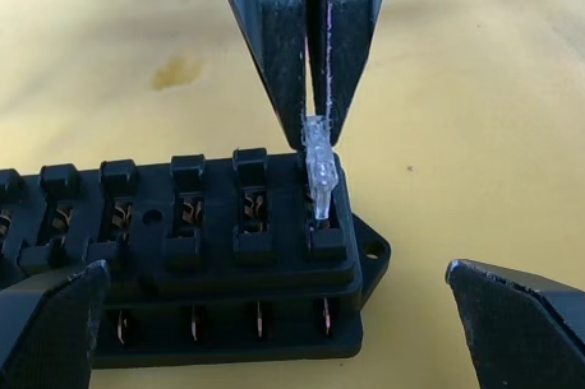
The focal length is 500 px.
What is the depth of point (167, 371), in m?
0.12
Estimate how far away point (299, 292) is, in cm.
10.0
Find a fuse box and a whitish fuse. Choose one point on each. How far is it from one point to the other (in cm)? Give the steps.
Fuse box: at (169, 258), depth: about 9.9 cm
Whitish fuse: at (319, 175), depth: about 9.3 cm
Gap across the image: about 3.3 cm
Depth gap = 9.9 - 9.3 = 0.6 cm
Straight-line distance = sqrt(gap across the image^2 + depth gap^2) = sqrt(3.3^2 + 0.6^2) = 3.4 cm
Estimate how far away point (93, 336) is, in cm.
9.4
